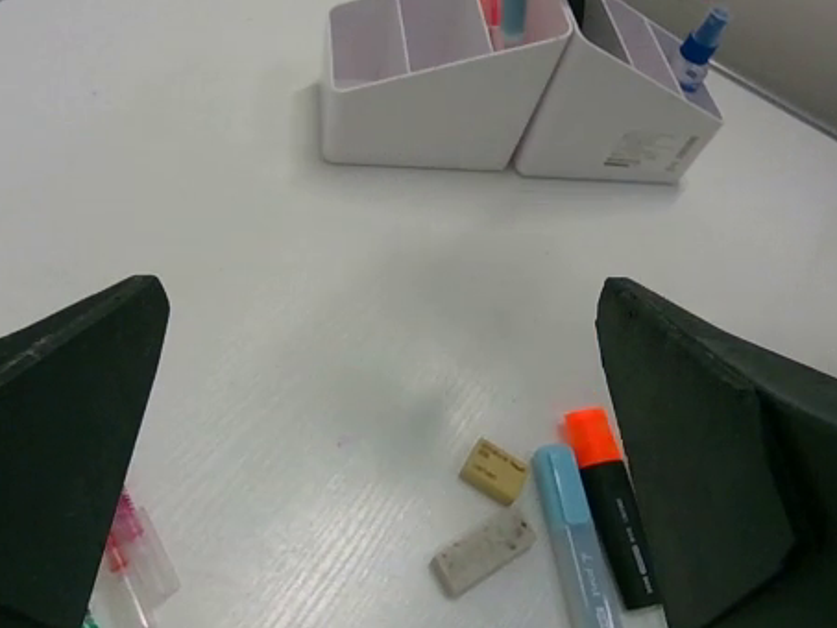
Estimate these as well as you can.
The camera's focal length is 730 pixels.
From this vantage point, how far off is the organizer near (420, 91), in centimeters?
47.1 cm
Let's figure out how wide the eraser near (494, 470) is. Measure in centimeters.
3.3 cm
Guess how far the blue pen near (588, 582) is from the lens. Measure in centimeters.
36.1 cm
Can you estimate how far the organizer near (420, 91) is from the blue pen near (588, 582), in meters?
0.299 m
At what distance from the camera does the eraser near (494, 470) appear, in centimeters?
38.9 cm
